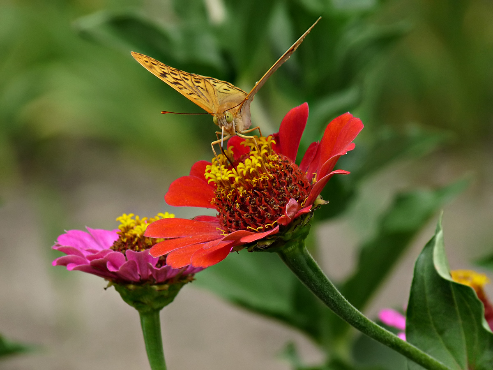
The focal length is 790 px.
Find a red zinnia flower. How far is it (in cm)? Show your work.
Pixel: (251, 190)
Edges: (152, 255), (359, 120)
Apparent span = sqrt((359 - 152)**2 + (255 - 120)**2) = 247 px
True span ~ 6.7 cm
Depth = focal length * true span / apparent span = 790 * 6.7 / 247 = 21.4 cm
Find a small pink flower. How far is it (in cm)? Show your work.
Pixel: (118, 253)
Edges: (54, 244), (201, 269)
Apparent span = sqrt((201 - 54)**2 + (269 - 244)**2) = 149 px
True span ~ 3.8 cm
Depth = focal length * true span / apparent span = 790 * 3.8 / 149 = 20.1 cm
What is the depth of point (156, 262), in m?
0.200
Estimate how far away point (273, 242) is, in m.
0.194
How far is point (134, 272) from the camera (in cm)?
19.7
